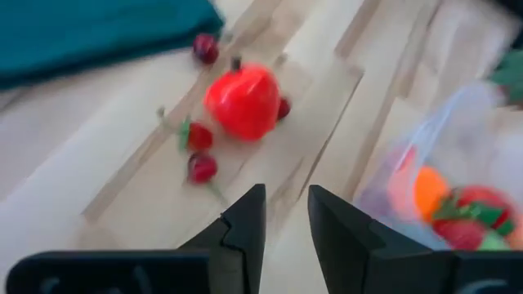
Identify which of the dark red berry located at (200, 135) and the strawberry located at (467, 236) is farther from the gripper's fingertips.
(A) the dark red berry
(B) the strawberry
B

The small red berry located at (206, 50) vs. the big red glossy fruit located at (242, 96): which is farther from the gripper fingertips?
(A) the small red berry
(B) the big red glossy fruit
A

